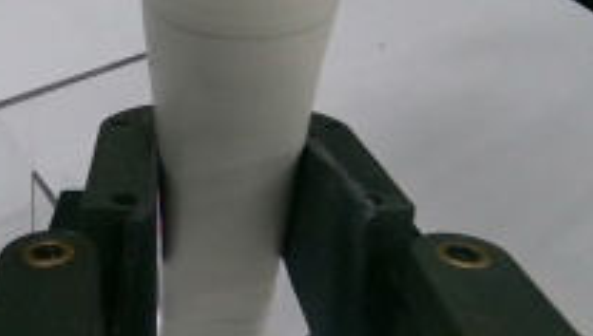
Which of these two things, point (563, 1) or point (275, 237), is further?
point (563, 1)

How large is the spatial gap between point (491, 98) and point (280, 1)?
0.898ft

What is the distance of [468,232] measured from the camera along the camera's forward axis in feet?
0.857

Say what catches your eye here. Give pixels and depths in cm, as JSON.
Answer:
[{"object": "tube", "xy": [243, 29], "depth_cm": 7.2}]

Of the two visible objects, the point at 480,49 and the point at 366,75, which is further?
the point at 480,49

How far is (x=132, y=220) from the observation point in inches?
2.85

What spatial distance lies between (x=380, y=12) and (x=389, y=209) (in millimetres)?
289

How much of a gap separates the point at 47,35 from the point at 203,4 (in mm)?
221

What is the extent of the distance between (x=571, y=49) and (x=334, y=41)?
5.71 inches

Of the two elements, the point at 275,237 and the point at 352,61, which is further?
the point at 352,61

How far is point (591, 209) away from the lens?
0.958 ft

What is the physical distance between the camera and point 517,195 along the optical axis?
0.285 metres

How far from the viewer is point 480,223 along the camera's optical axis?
0.267 m

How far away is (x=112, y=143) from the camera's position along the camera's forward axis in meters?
0.089

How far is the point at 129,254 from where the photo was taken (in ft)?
0.240

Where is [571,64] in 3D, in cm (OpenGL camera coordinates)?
(14.7, 5.7, -37.0)

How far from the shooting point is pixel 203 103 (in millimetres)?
79

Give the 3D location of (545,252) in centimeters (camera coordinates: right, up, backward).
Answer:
(9.6, -3.3, -26.7)
